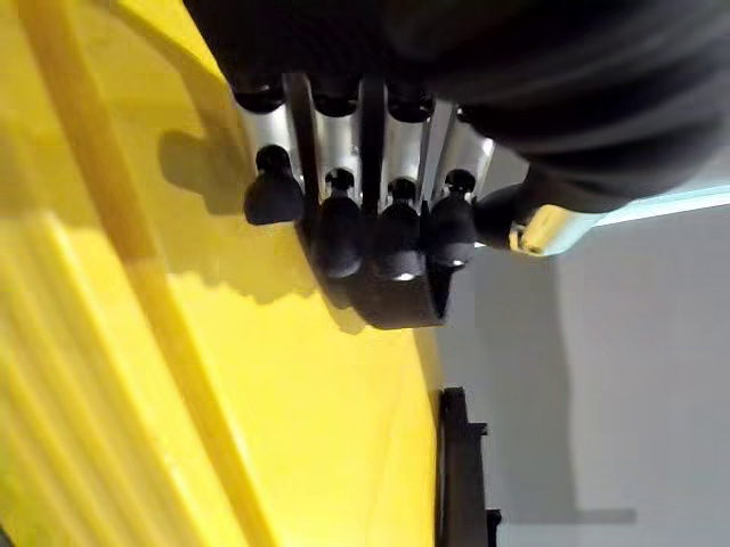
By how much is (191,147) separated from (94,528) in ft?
0.290

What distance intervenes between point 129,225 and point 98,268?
0.036 feet

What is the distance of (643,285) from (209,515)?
80.7 cm

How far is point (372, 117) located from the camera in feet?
0.306

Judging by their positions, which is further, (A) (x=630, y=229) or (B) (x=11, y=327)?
(A) (x=630, y=229)

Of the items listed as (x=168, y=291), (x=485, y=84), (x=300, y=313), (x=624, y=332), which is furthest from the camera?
(x=624, y=332)

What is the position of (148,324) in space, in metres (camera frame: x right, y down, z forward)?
(-0.045, 0.006, 0.072)

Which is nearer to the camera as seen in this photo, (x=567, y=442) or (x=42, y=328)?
(x=42, y=328)

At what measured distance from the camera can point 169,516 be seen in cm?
7.4

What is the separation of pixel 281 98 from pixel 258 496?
0.096 m

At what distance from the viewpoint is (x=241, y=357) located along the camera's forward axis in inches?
3.57

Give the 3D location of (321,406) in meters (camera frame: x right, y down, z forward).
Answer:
(-0.018, 0.039, 0.125)

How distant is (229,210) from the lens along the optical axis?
98 mm

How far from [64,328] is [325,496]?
92 millimetres

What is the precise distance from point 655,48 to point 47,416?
114 mm

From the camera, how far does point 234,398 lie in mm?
86

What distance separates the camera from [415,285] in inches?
5.61

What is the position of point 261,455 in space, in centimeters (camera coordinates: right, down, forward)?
(-2.8, 4.1, 9.1)

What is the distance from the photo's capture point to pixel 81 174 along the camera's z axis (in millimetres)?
65

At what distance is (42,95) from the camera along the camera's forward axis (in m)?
0.060

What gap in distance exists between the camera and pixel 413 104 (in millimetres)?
82

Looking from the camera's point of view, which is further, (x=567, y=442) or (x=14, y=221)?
(x=567, y=442)

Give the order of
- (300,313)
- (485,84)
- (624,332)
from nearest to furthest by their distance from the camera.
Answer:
(485,84), (300,313), (624,332)
